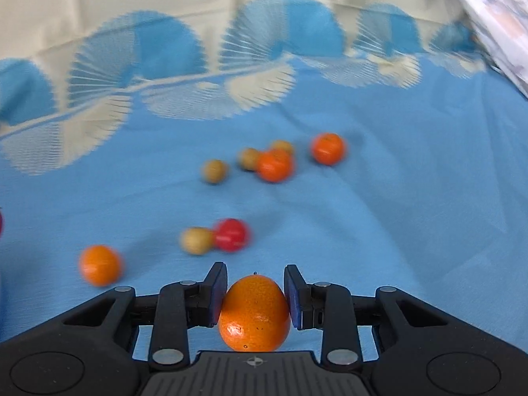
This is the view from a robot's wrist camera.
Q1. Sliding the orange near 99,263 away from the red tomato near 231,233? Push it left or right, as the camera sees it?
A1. left

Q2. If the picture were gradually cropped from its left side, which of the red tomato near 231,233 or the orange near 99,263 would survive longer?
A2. the red tomato

